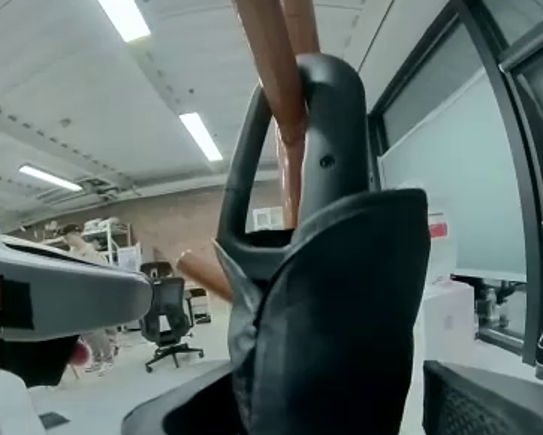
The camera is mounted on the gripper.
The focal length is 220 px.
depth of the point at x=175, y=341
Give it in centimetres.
about 223.3 cm
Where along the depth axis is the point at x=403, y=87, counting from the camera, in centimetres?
about 184.1 cm
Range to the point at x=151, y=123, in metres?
about 2.882 m
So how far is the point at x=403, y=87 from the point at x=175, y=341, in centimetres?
about 350.3 cm
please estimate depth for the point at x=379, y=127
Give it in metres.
about 2.416 m
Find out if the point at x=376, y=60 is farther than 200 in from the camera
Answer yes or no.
no
